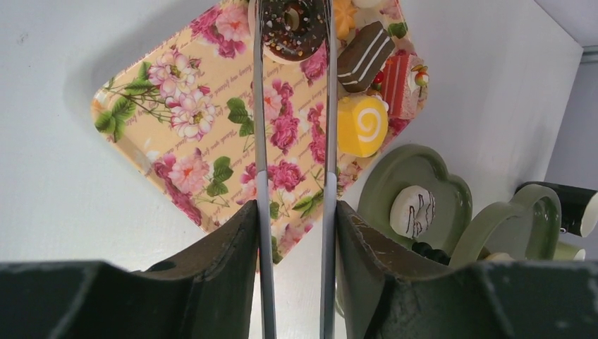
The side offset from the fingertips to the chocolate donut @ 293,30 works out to 0.4 centimetres to the left.
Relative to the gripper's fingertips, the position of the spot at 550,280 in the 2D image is lower.
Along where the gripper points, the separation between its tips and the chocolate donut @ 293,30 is 16.2 centimetres.
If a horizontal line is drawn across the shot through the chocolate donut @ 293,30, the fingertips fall below it.
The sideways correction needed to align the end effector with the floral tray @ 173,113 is 9.8 centimetres to the left.
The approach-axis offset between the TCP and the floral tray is 10.4 centimetres.
